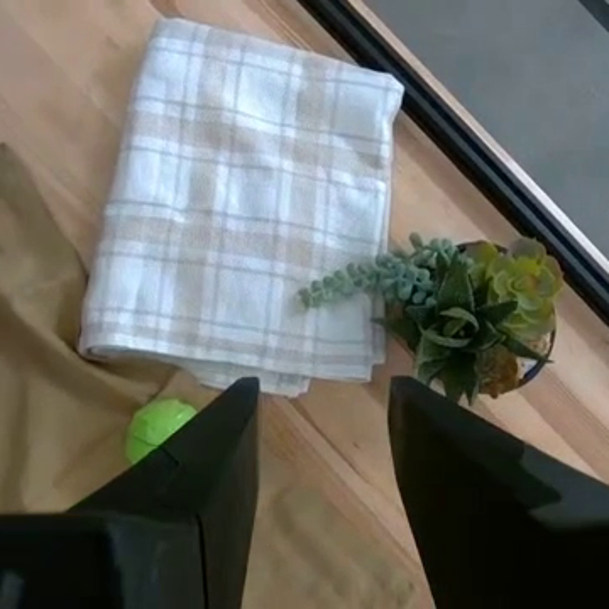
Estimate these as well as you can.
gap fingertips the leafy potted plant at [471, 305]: 24.5 cm
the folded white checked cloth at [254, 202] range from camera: 39.0 cm
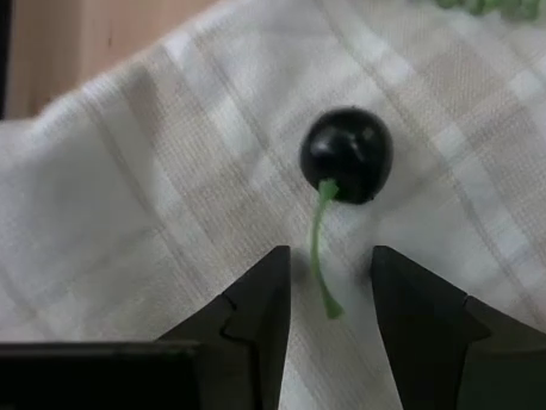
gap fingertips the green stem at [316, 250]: 0.9 cm
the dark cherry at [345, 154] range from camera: 9.5 cm
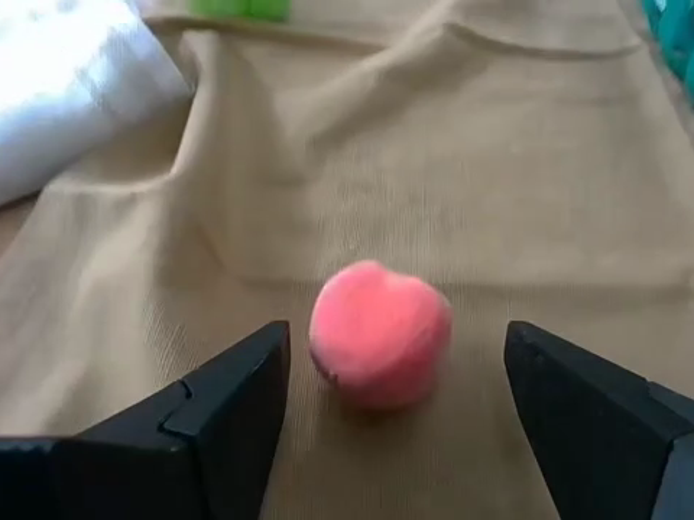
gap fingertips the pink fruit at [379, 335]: 1.6 cm
